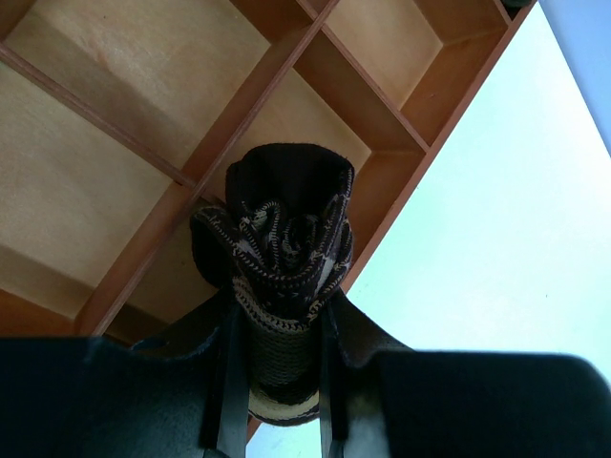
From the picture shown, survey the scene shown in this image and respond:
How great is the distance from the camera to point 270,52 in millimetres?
183

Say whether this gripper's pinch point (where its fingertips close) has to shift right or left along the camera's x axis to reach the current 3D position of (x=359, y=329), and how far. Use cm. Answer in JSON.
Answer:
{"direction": "right", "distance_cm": 1.9}

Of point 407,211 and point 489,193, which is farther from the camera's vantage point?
point 489,193

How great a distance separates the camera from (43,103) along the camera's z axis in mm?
154

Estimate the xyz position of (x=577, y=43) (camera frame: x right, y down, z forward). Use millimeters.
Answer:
(208, -144, 282)

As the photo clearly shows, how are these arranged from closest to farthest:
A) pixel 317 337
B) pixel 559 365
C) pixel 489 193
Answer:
pixel 559 365
pixel 317 337
pixel 489 193

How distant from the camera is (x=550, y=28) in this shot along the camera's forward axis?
0.283 metres

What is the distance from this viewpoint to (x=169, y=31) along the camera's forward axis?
0.555 feet

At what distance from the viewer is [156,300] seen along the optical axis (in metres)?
0.192

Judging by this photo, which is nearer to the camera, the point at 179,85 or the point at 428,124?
the point at 179,85

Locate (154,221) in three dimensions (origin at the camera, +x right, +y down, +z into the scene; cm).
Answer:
(-6.6, -0.4, 16.5)

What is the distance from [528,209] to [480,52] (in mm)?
166

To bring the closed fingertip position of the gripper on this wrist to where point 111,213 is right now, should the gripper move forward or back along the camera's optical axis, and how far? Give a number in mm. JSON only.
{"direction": "forward", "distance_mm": 25}

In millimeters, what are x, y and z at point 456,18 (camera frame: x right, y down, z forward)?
(90, -125, 217)

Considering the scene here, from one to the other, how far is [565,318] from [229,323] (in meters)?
0.420

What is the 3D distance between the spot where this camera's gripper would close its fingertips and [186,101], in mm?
99

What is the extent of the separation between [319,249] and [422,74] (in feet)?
0.614

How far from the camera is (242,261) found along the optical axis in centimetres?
9.9

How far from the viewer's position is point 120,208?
0.576ft

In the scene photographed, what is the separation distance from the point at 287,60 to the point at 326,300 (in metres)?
0.103

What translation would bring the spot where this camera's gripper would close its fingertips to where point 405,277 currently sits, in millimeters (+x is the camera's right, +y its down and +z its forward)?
(79, 15, 120)

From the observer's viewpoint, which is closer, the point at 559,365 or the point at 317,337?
the point at 559,365

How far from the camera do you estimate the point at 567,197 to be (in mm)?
341

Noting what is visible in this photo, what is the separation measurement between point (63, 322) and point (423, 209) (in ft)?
0.735

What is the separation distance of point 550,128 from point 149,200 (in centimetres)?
31.7

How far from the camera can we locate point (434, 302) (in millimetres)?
289

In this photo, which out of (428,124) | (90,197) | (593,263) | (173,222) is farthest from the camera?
(593,263)
